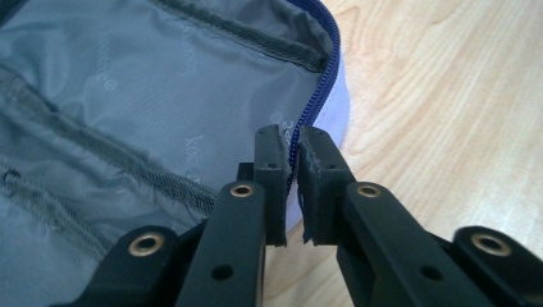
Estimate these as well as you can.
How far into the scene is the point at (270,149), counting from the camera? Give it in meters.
about 0.092 meters

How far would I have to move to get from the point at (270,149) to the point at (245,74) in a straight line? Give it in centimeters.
about 9.1 centimeters

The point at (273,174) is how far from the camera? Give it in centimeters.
about 8.0 centimeters

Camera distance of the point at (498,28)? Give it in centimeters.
about 18.7 centimeters

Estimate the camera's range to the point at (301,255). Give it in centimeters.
about 12.6 centimeters

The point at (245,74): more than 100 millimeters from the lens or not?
yes

